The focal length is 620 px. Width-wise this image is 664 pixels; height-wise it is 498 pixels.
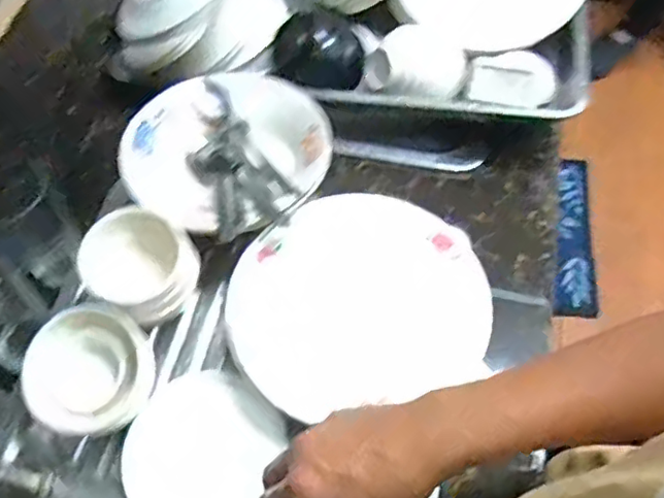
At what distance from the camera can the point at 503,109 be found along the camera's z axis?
2.374 ft

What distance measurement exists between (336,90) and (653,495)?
566 millimetres

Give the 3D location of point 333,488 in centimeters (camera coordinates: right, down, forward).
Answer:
(0.1, 15.4, 40.1)

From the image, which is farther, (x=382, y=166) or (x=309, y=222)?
(x=382, y=166)

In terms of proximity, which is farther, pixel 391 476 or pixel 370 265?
pixel 370 265

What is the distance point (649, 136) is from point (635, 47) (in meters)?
0.29

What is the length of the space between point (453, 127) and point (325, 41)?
0.18 meters

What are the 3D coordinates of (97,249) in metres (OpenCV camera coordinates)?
(-0.224, 0.000, 0.595)

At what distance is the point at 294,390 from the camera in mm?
569

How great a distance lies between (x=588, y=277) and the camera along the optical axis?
1.56m

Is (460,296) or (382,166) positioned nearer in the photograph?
(460,296)

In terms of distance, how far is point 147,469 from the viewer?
0.58 meters

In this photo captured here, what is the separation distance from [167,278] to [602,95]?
166.5 cm

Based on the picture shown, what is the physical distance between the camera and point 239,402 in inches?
23.87

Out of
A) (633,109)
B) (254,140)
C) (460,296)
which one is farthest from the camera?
(633,109)

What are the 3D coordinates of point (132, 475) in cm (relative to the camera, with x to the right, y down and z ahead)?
(-18.3, 20.8, 57.3)

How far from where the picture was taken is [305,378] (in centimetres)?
57.6

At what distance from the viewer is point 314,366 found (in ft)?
1.92

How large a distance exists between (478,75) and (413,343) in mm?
332

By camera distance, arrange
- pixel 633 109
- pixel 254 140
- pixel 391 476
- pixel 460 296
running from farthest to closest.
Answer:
pixel 633 109 > pixel 254 140 > pixel 460 296 > pixel 391 476

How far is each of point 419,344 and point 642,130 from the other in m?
1.55

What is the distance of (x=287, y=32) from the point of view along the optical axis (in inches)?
29.35

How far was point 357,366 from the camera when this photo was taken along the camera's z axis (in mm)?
585
